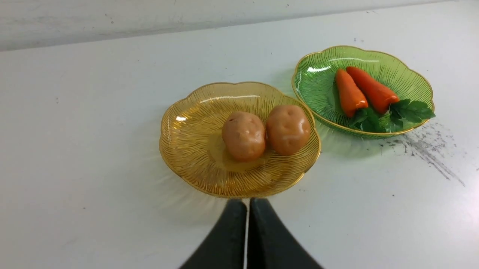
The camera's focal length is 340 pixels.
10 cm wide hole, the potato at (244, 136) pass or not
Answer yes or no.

Yes.

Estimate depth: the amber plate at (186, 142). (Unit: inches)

About 21.1 in.

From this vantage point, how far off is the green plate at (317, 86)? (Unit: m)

About 0.653 m.

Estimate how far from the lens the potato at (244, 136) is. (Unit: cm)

About 48.0 cm.

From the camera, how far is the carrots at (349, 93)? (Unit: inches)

About 23.6 in.

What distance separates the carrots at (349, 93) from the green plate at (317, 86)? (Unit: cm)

About 7.3 cm.

